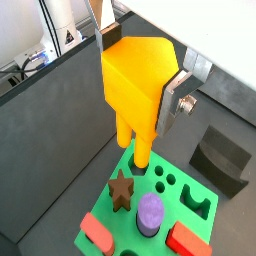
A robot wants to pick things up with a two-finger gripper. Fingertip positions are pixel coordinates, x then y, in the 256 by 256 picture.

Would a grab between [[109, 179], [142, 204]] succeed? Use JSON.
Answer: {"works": false, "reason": "blocked"}

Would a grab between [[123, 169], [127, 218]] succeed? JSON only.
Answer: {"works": true}

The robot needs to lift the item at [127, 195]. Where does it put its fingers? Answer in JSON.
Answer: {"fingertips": [[104, 194], [138, 189]]}

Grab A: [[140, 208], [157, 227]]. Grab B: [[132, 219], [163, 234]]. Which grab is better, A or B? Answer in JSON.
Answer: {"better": "B", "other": "too_narrow"}

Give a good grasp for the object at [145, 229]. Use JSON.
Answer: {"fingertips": [[134, 212], [165, 220]]}

